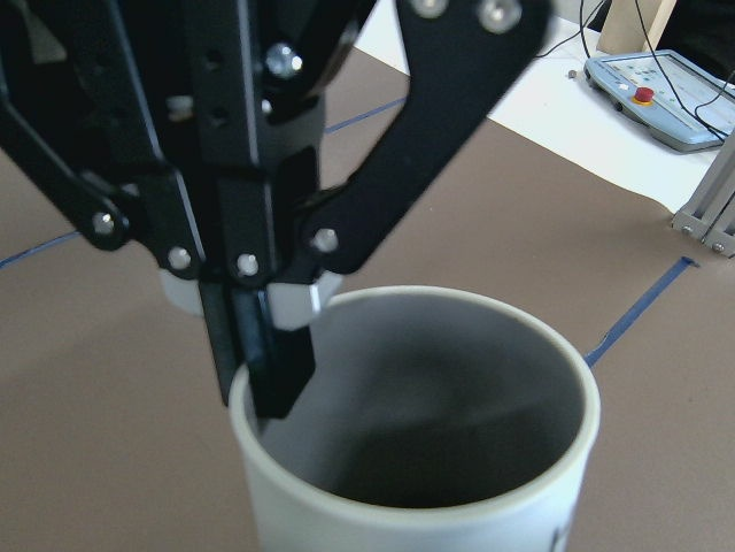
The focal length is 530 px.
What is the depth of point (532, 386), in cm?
14.3
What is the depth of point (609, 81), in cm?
95.5
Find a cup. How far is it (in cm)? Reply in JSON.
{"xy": [440, 431], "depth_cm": 17.0}
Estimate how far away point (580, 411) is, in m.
0.123
